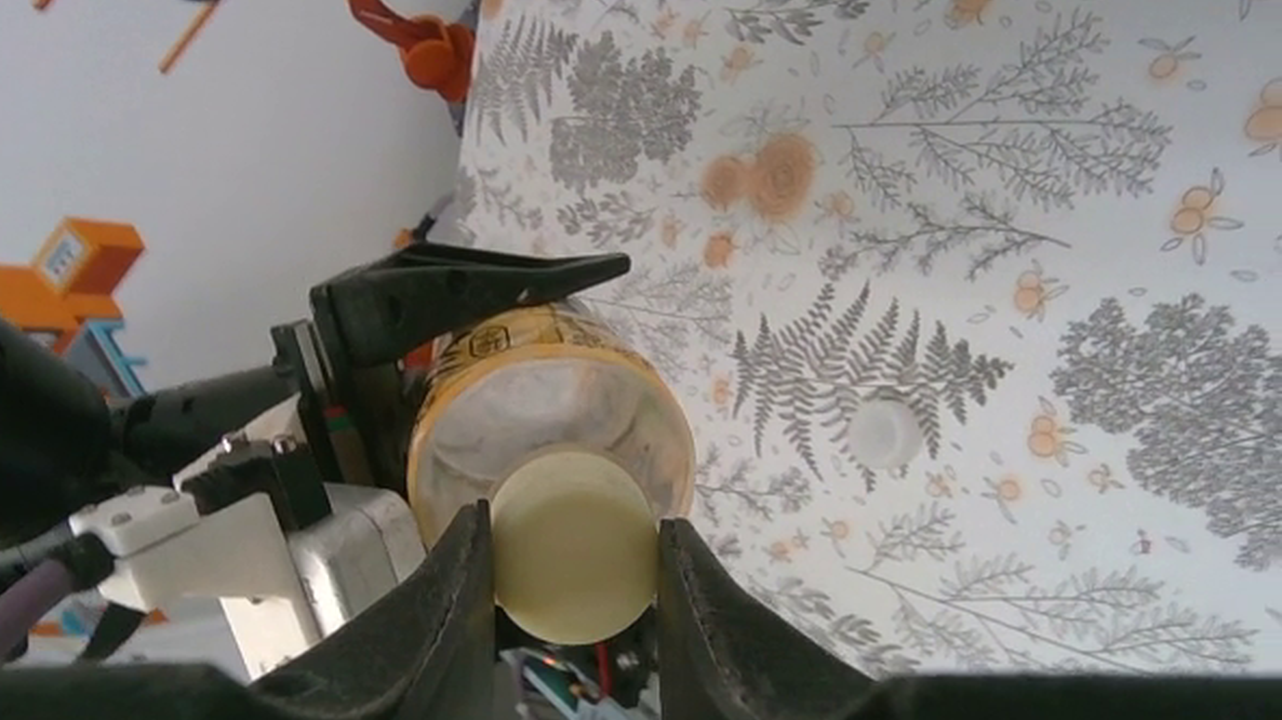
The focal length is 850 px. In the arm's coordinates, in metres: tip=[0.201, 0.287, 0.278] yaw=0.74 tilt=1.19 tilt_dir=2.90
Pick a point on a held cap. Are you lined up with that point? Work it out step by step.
Held cap: at (571, 545)
Going straight down, the gripper lands at: (1185, 479)
Offset right in the picture ≈ 0.006 m, ignoring height (the point only appears left of the landing spot because of the viewpoint)
Offset up in the picture ≈ -0.002 m
Picture right, in the arm's axes = (cos(yaw), sin(yaw)) = (cos(0.74), sin(0.74)) = (0.738, 0.674)
Picture up, in the arm's axes = (-sin(yaw), cos(yaw)) = (-0.674, 0.738)
Move = offset right × picture right + offset up × picture up = 0.006 × (0.738, 0.674) + (-0.002) × (-0.674, 0.738) = (0.006, 0.003) m
Goal = tip + move = (0.201, 0.287) + (0.006, 0.003) = (0.207, 0.290) m
Length of the move = √(0.006² + 0.003²) = 0.007 m
Lined up (within 0.02 m)? 0.007 < 0.02, so yes
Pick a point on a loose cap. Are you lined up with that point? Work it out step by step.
Loose cap: at (883, 427)
Going straight down, the gripper lands at: (1185, 479)
Offset right in the picture ≈ -0.125 m
Offset up in the picture ≈ 0.020 m
Picture right, in the arm's axes = (cos(yaw), sin(yaw)) = (cos(0.74), sin(0.74)) = (0.738, 0.674)
Picture up, in the arm's axes = (-sin(yaw), cos(yaw)) = (-0.674, 0.738)
Move = offset right × picture right + offset up × picture up = -0.125 × (0.738, 0.674) + 0.020 × (-0.674, 0.738) = (-0.106, -0.069) m
Goal = tip + move = (0.201, 0.287) + (-0.106, -0.069) = (0.095, 0.218) m
Length of the move = √((-0.106)² + (-0.069)²) = 0.126 m
Lined up (within 0.02 m)? 0.126 ≥ 0.02, so no
